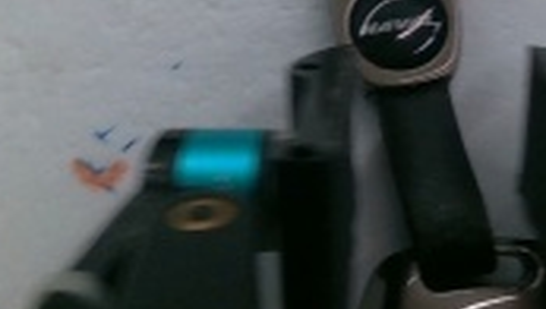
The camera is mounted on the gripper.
Q: Depth-wise, how much farther is point 11,288 than point 288,247?
A: 1 centimetre B: 4 centimetres C: 2 centimetres
A: B
Q: What's the distance to point 323,197 from the camera position?
A: 2 centimetres B: 7 centimetres C: 1 centimetre D: 4 centimetres
A: B
Q: Give me the range from the camera to point 14,260.
A: 7 centimetres B: 12 centimetres
A: B
Q: Say the depth of point 235,48.
A: 22 centimetres B: 12 centimetres
A: B
Q: How far apart, point to point, are point 11,288 and point 288,247?
A: 3 centimetres B: 11 centimetres C: 6 centimetres D: 2 centimetres
A: C
Q: What's the depth of point 279,29 in this frame?
A: 12 centimetres B: 8 centimetres
A: A
Q: What's the range from the camera to point 48,111?
A: 5 centimetres B: 12 centimetres C: 8 centimetres D: 3 centimetres
A: B
